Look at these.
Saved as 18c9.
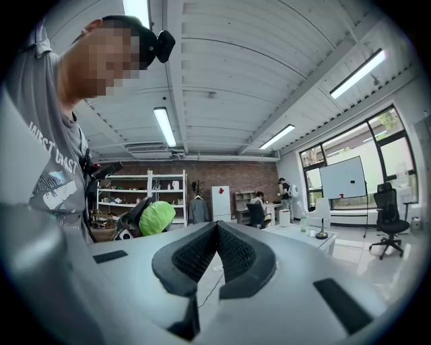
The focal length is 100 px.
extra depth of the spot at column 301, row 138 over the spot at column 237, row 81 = 1.6 m
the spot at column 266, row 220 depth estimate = 2.5 m
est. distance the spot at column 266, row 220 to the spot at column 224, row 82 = 3.2 m
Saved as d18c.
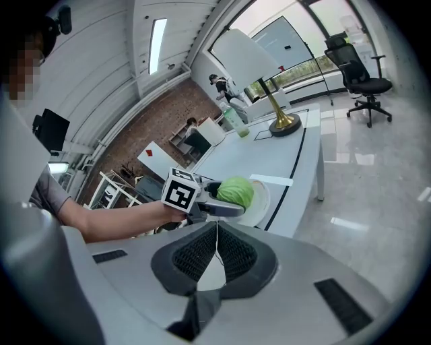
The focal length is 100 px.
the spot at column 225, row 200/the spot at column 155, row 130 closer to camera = the spot at column 225, row 200
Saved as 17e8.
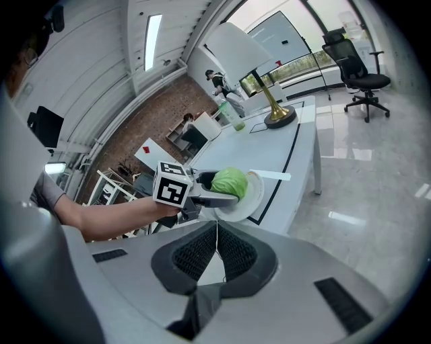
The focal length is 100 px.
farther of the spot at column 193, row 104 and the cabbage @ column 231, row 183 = the spot at column 193, row 104
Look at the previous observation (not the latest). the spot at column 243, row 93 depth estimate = 2.6 m
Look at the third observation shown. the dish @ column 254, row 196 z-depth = 0.2 m
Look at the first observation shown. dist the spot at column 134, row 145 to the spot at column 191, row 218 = 2.6 m
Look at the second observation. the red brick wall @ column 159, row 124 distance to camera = 2.6 m
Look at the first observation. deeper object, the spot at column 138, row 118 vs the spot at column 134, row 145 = the spot at column 134, row 145
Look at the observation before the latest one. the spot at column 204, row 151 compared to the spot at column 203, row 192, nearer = the spot at column 203, row 192
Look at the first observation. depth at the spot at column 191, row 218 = 2.6 m
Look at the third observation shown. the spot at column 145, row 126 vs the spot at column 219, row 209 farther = the spot at column 145, row 126
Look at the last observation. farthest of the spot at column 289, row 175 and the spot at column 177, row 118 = the spot at column 177, row 118
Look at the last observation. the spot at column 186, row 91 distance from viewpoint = 2.8 m
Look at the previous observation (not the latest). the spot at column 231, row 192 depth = 0.2 m
